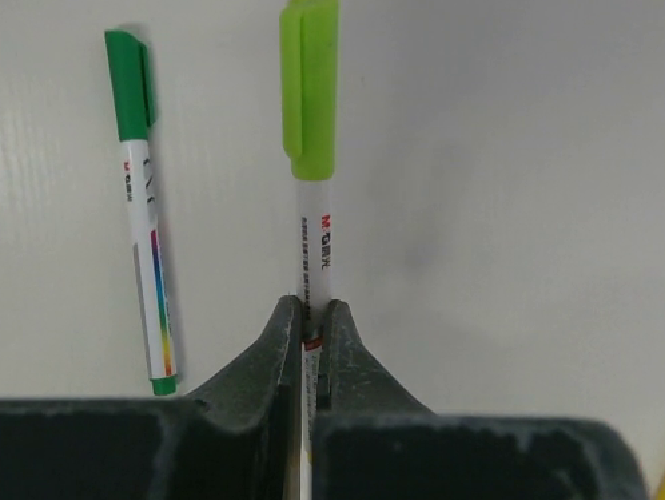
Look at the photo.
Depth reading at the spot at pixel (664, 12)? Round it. ~9 in
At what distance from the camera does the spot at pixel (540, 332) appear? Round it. ~9 in
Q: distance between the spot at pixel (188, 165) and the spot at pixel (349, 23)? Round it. ~3 in
